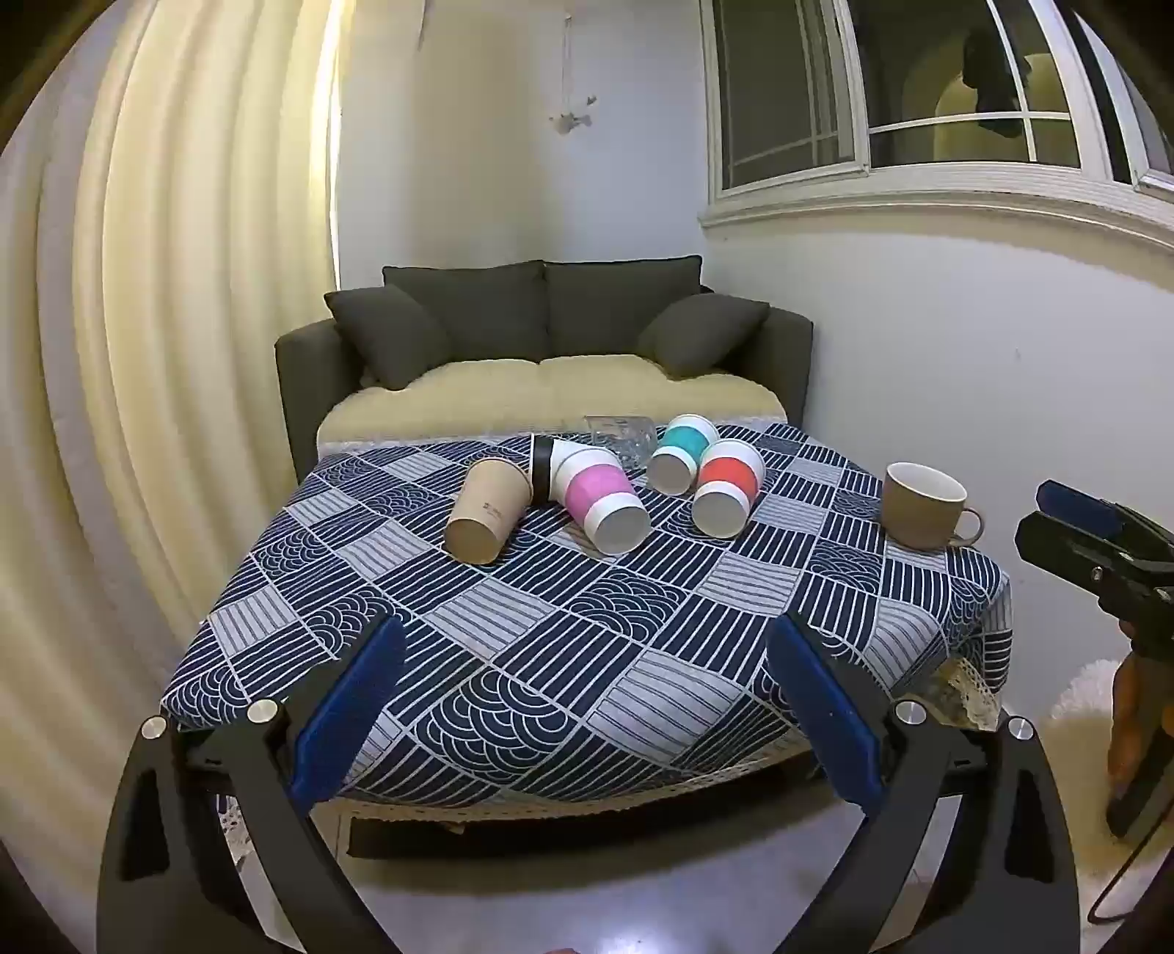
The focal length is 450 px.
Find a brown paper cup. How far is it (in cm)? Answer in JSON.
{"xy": [495, 494], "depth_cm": 39.2}
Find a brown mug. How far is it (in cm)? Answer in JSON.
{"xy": [923, 501], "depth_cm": 35.7}
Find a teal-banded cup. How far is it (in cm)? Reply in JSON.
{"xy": [674, 465], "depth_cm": 48.6}
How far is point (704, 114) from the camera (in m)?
1.242
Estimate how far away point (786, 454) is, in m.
0.623
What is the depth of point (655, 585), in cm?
36.1
